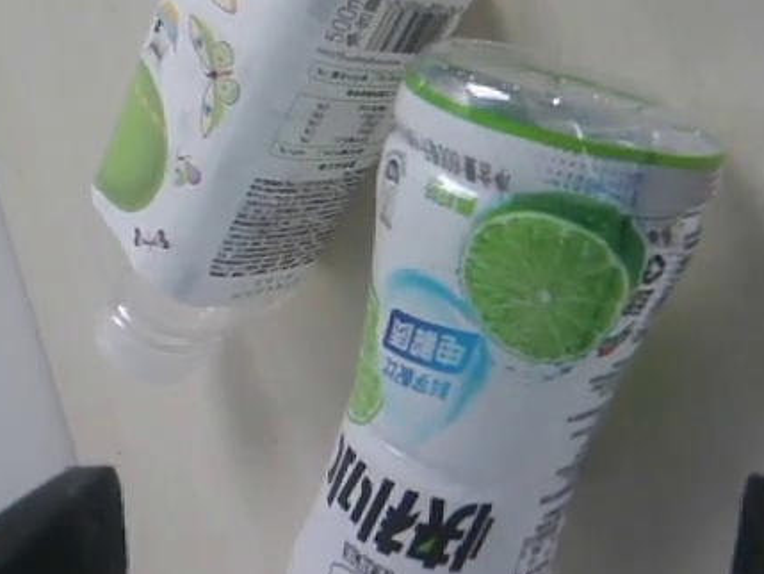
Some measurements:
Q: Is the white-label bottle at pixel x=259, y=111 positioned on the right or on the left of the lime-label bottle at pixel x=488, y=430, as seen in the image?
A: left
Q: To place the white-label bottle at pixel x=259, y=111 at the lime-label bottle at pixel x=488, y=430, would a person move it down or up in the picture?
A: down
